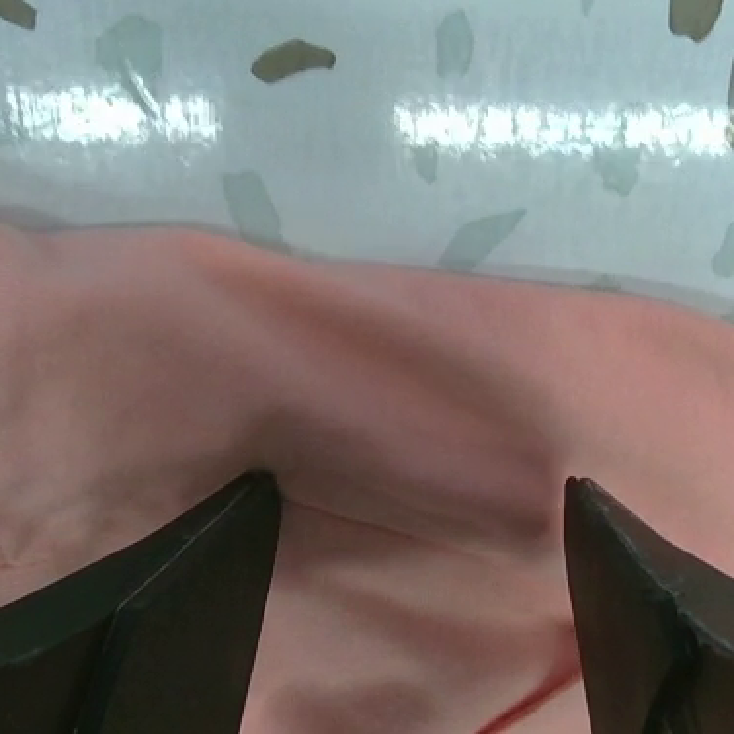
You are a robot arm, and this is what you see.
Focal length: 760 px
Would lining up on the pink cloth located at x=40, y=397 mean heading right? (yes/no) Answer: No
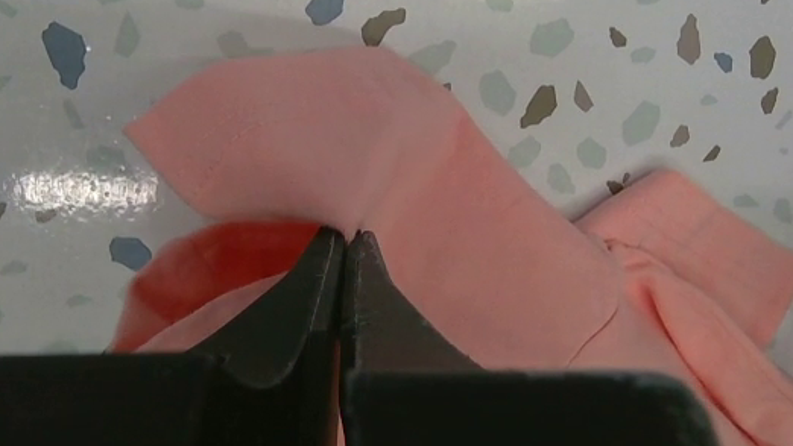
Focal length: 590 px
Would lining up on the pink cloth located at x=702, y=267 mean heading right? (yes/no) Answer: Yes
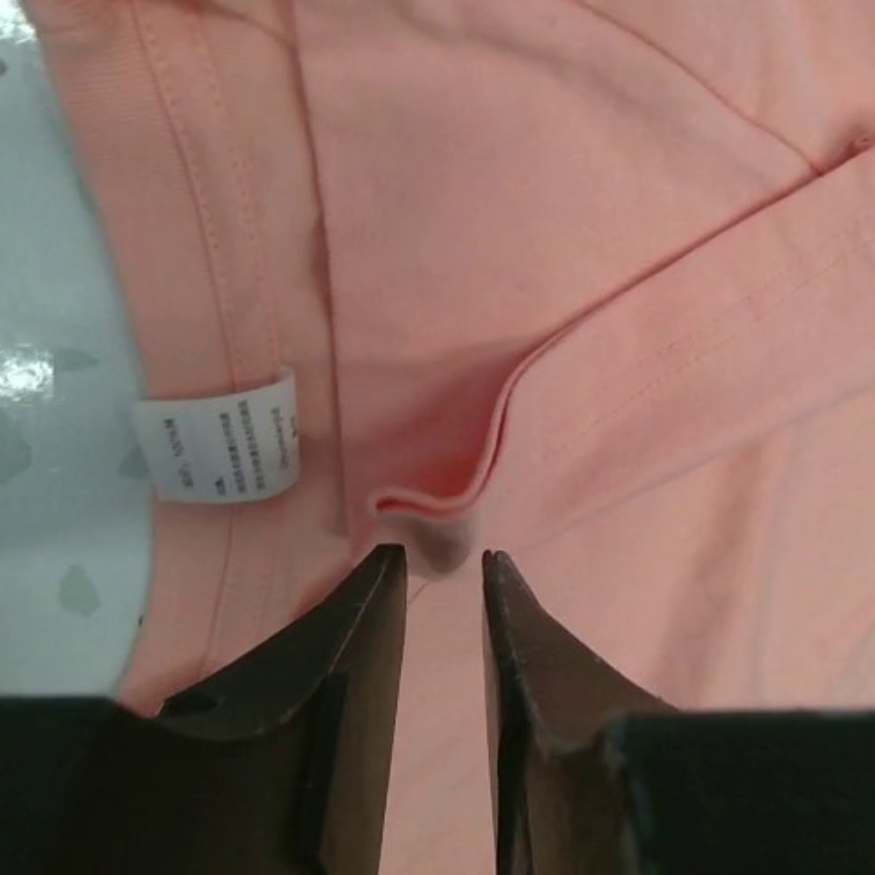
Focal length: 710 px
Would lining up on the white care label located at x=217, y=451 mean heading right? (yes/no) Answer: No
